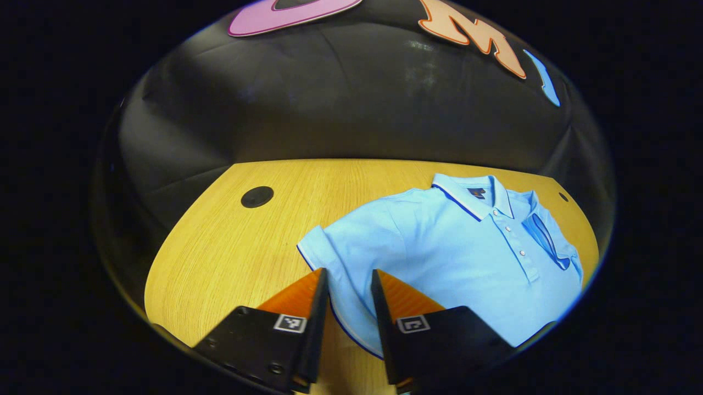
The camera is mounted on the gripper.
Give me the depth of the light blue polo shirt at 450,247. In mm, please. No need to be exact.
170 mm
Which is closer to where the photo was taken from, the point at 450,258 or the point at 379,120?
The point at 450,258
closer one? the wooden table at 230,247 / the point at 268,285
The point at 268,285
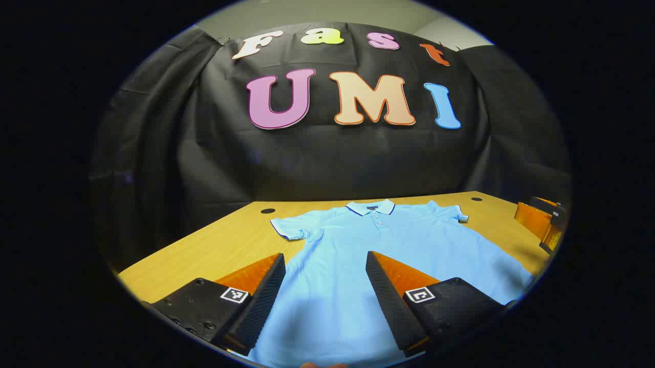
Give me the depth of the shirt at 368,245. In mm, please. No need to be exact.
301 mm
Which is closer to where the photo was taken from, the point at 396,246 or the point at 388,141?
The point at 396,246
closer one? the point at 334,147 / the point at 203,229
The point at 203,229
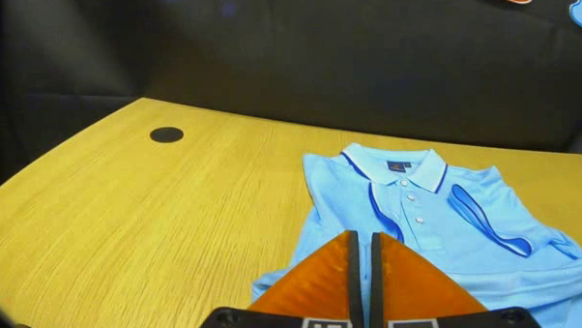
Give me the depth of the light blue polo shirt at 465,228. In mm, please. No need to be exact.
316 mm
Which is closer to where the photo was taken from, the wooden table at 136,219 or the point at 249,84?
The wooden table at 136,219
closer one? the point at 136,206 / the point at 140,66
The point at 136,206
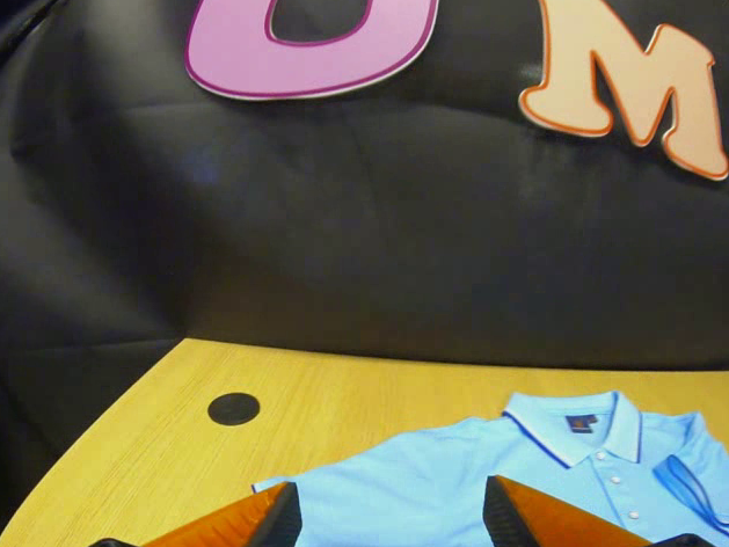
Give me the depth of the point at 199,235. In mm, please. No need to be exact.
413 mm
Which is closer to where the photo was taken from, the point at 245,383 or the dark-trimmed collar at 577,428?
The dark-trimmed collar at 577,428
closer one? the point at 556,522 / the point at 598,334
The point at 556,522
